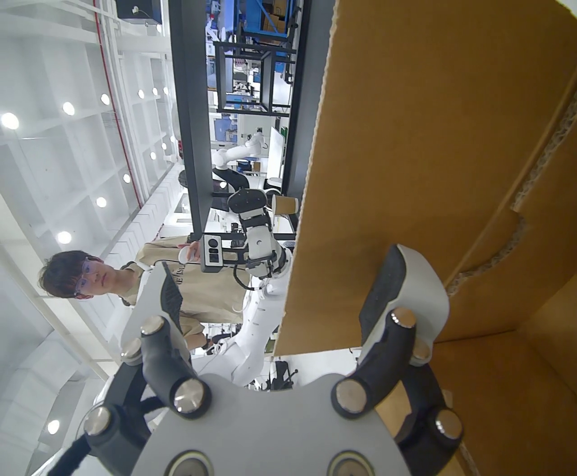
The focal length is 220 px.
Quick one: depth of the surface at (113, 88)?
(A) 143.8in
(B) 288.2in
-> A
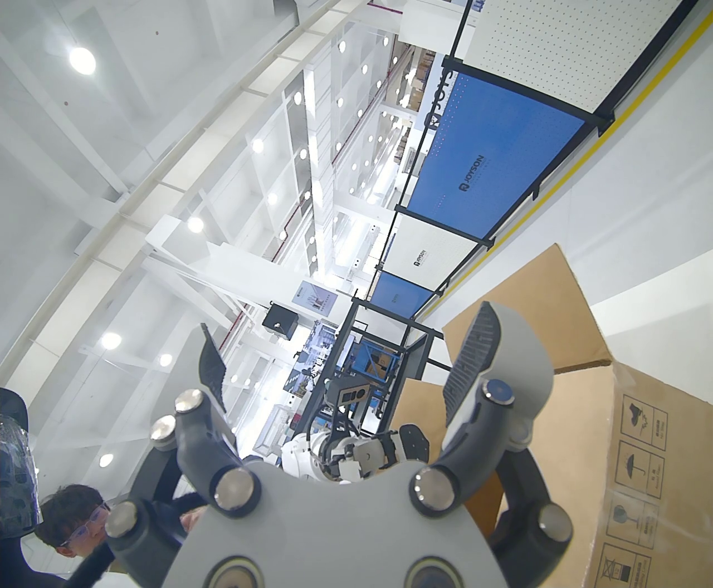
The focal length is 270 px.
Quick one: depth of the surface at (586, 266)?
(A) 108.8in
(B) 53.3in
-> B
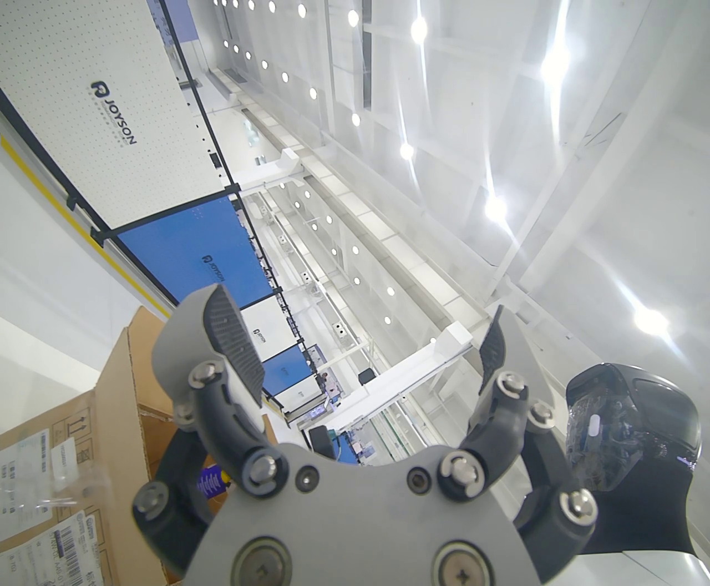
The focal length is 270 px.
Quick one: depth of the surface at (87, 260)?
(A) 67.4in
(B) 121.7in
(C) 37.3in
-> A
